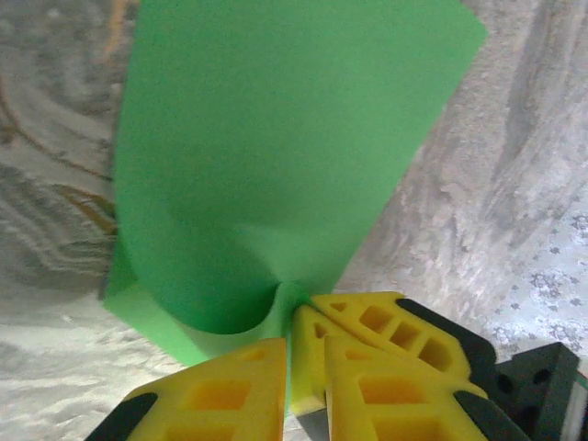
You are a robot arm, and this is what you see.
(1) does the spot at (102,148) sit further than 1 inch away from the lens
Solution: Yes
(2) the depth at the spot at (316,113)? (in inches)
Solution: 3.9 inches
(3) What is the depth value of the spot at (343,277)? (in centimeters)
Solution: 16.3 centimeters
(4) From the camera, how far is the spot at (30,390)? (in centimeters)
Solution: 8.5 centimeters
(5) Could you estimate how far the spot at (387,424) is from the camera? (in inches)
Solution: 2.2 inches
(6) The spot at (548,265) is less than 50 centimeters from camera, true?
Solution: No
